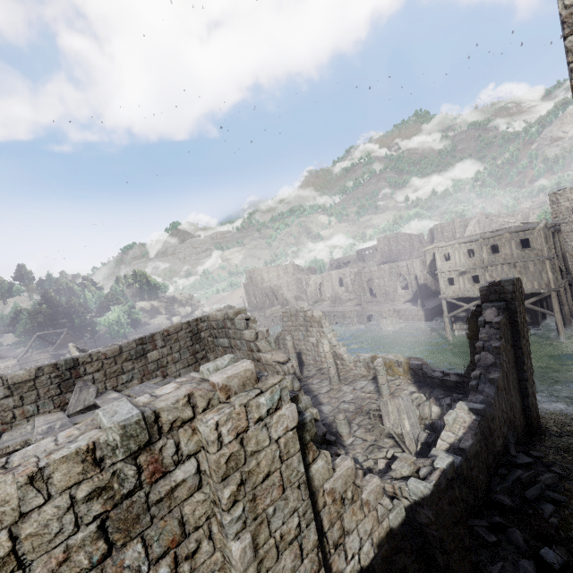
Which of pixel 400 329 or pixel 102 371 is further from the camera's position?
pixel 400 329

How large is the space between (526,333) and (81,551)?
1660 cm

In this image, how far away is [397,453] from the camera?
36.3ft

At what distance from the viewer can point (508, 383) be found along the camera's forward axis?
11.6 m

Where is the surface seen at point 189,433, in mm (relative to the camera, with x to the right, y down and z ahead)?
(-1174, 1780, 3463)

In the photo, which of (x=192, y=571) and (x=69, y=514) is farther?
(x=192, y=571)

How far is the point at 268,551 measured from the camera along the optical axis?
3668mm

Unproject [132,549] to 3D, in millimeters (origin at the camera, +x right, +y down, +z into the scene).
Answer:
(-1604, 2744, 2992)

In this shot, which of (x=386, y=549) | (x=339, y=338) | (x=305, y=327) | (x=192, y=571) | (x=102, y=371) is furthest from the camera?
(x=339, y=338)

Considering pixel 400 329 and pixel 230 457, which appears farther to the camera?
pixel 400 329

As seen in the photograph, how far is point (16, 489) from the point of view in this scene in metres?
2.49

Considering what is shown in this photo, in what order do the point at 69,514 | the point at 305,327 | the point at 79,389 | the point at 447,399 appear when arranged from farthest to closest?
1. the point at 305,327
2. the point at 447,399
3. the point at 79,389
4. the point at 69,514

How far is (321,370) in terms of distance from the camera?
22.1 m

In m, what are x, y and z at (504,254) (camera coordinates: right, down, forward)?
(20.71, -3.02, 27.22)

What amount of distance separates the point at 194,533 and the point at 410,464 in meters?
6.39

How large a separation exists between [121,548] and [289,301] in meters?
68.2

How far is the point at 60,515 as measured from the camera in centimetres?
266

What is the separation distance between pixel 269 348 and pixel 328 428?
251 inches

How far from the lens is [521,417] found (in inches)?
489

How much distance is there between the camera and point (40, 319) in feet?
223

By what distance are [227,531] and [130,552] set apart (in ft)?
3.35

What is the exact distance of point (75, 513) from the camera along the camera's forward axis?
2.73m

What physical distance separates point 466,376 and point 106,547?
1645 centimetres
